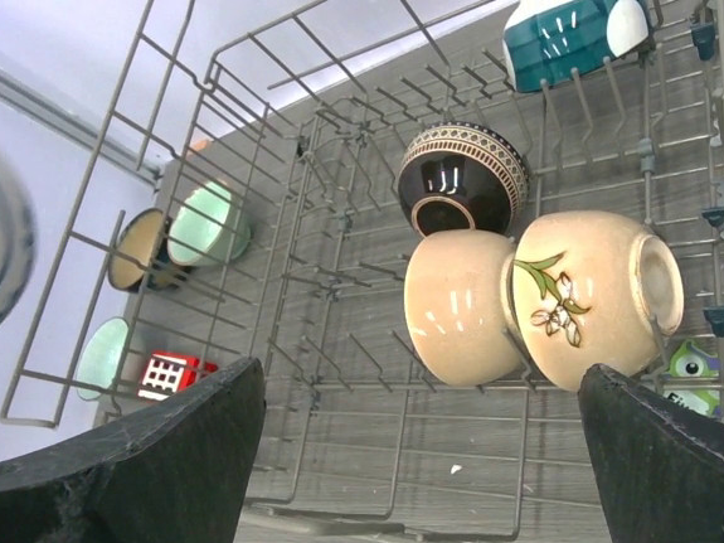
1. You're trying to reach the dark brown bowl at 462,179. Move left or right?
Right
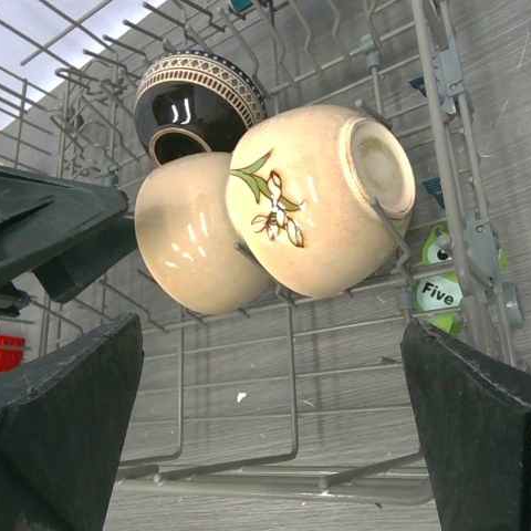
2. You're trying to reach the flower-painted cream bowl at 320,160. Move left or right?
Right
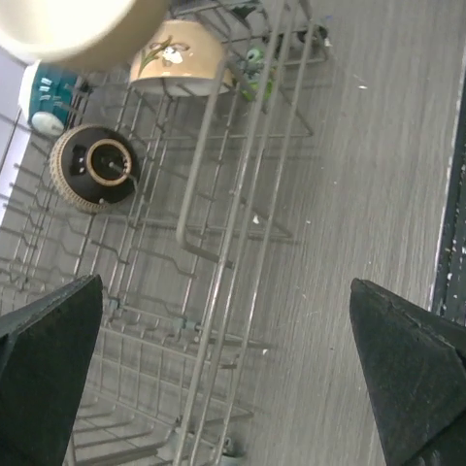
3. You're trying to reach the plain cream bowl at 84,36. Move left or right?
Left
